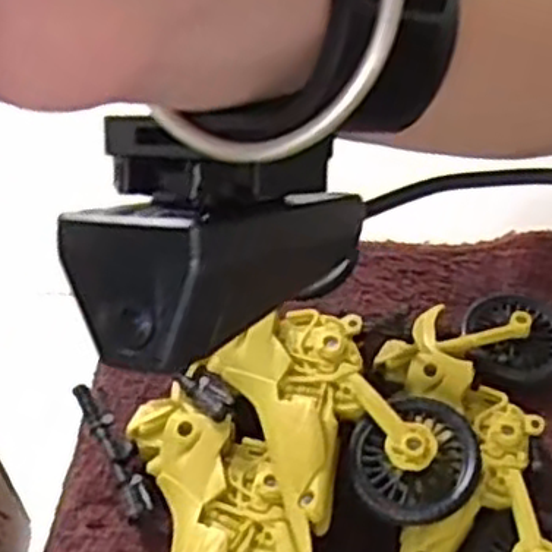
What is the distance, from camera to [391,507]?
0.250 meters

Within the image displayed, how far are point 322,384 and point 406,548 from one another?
5.3 centimetres

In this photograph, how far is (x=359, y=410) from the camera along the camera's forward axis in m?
0.265

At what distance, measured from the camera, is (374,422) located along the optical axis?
0.263 meters

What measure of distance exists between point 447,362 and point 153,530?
0.103 m

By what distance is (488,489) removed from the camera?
0.864 feet

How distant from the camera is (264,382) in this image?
0.270m

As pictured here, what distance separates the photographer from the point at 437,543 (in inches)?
9.75

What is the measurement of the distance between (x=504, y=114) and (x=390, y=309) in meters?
0.084

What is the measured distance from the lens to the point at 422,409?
10.50 inches

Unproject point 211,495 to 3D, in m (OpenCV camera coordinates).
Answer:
(-0.017, 0.063, 0.264)

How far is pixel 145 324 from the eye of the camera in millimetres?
169

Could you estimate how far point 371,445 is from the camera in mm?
262

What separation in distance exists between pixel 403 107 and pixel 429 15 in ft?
0.057

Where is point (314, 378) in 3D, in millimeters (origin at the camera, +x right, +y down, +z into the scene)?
(12, 31, 272)

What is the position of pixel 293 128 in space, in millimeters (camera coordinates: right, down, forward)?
(3, -25, 155)
